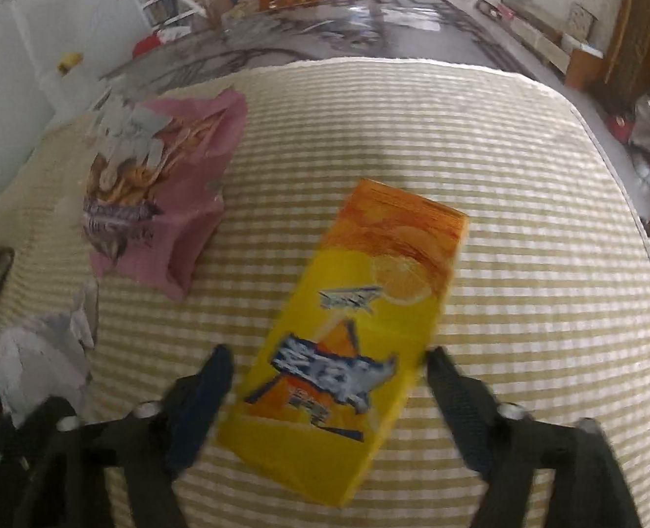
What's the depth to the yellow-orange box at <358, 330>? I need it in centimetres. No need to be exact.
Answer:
Around 11 cm.
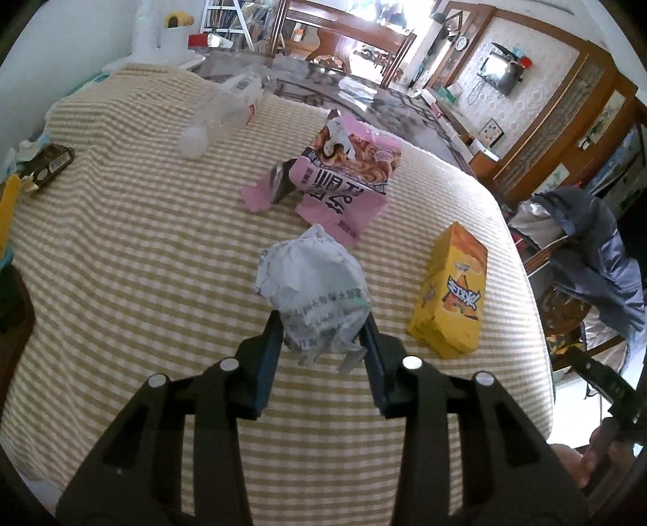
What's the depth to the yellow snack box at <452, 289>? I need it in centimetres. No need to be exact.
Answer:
Around 19 cm.
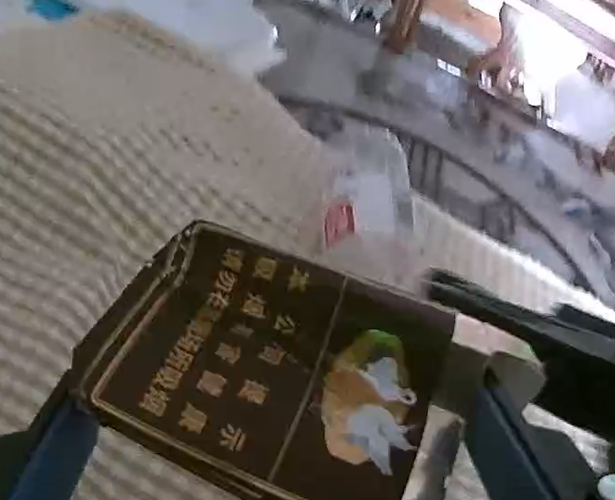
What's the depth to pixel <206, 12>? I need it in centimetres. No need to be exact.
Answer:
Around 47 cm.
